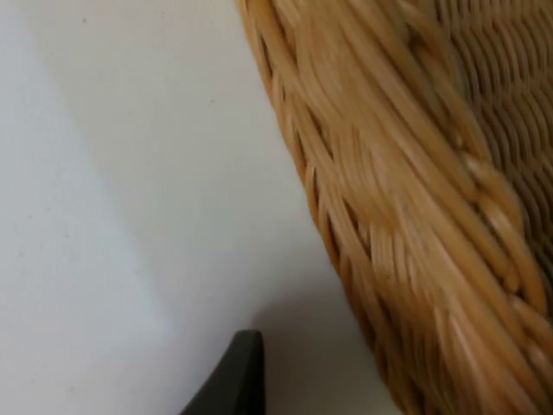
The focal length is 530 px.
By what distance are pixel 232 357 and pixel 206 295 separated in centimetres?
1.8

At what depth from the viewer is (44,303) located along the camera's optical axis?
0.401 ft

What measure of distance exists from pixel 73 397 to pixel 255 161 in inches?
3.03

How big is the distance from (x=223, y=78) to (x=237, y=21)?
1.9cm

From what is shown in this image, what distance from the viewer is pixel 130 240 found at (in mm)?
134

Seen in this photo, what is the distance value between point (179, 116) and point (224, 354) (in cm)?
6.4

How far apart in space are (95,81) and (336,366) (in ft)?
0.34

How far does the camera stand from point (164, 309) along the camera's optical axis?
136 millimetres

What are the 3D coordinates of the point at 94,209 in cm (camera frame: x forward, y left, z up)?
(13.0, 4.5, 0.2)

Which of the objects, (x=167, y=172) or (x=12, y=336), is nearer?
(x=12, y=336)

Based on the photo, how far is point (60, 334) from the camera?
12.3 centimetres

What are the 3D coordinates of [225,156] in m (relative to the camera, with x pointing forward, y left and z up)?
(0.150, 0.015, 0.017)

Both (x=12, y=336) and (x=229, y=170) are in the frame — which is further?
(x=229, y=170)

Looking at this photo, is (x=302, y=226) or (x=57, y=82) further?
(x=302, y=226)

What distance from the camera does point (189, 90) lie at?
146mm

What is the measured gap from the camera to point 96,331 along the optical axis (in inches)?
5.00

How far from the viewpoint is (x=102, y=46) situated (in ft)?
0.44

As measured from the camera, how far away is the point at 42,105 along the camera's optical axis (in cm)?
12.7

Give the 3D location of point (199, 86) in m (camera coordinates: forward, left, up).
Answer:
(0.148, 0.022, 0.036)

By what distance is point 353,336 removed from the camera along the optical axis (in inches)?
6.47

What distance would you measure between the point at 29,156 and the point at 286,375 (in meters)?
0.09
